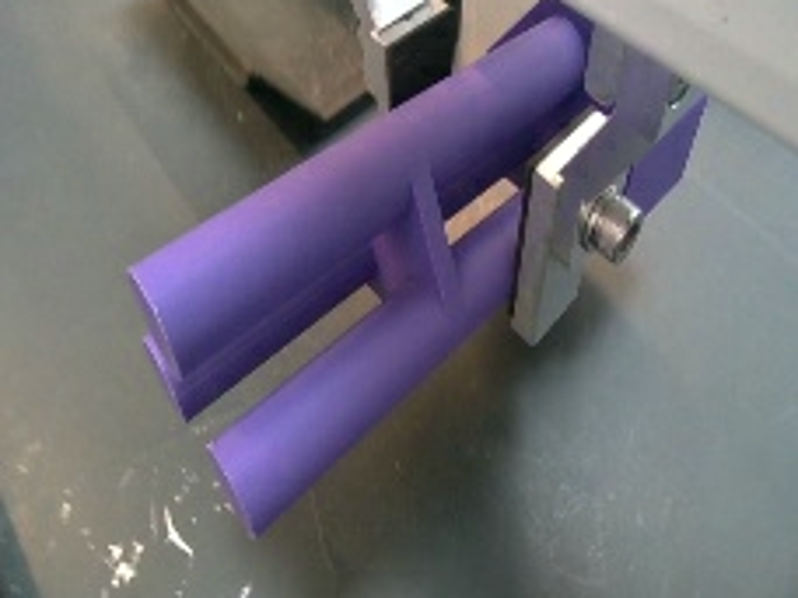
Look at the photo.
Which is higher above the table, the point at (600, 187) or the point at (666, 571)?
The point at (600, 187) is higher.

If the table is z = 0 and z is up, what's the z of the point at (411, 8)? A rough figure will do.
Its height is 7 centimetres.

